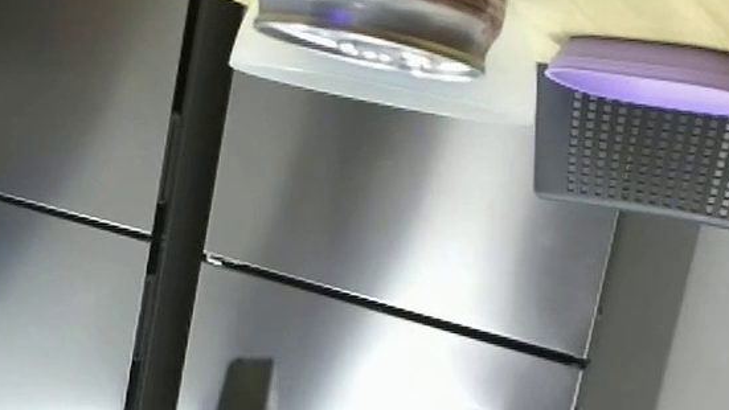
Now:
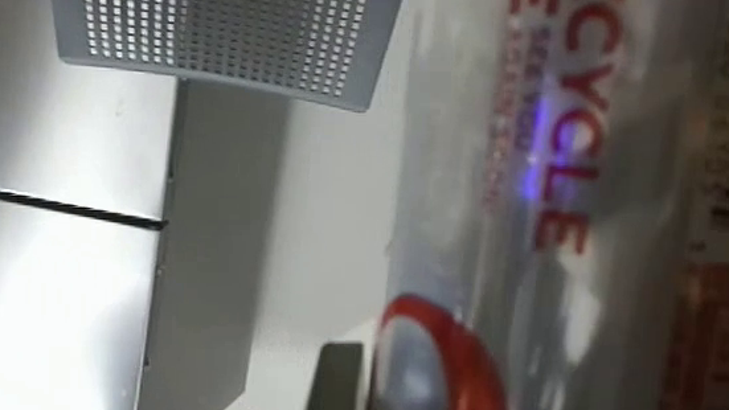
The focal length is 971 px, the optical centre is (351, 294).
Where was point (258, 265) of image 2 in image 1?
[649, 404]
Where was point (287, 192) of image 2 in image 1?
[686, 327]
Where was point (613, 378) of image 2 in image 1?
out of view
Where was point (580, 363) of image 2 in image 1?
out of view
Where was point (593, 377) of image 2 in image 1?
out of view
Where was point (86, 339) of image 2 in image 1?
out of view
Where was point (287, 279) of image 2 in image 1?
out of view
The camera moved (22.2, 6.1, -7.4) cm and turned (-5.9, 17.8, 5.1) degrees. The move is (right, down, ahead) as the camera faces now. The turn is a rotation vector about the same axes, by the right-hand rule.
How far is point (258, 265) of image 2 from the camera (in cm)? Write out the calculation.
Match in image 1: (649, 404)
Lens distortion: small
Corrected for the turn = (649, 404) rotated by (5.9, -17.8, -5.1) degrees = (342, 288)
Shift in x = 342 − 258 = 84 px
Pixels from centre = 342 − 351 = -9 px
Depth = (focal length × move right − pixels from centre × move ahead) / shift = (971 × 22.2 − (-9) × (-7.4)) / 84 = (21556.2 − 66.6) / 84 = 21489.6 / 84 = 255.8 cm
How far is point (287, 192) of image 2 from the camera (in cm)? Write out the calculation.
Match in image 1: (686, 327)
Lens distortion: small
Corrected for the turn = (686, 327) rotated by (5.9, -17.8, -5.1) degrees = (370, 212)
Shift in x = 370 − 287 = 83 px
Pixels from centre = 370 − 351 = 19 px
Depth = (focal length × move right − pixels from centre × move ahead) / shift = (971 × 22.2 − 19 × (-7.4)) / 83 = (21556.2 − (-140.6)) / 83 = 21696.8 / 83 = 261.4 cm
